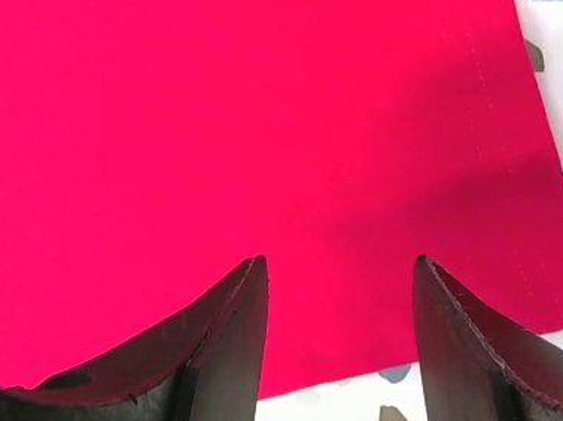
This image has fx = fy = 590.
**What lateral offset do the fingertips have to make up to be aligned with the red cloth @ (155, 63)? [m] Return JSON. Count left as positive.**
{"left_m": 0.066}

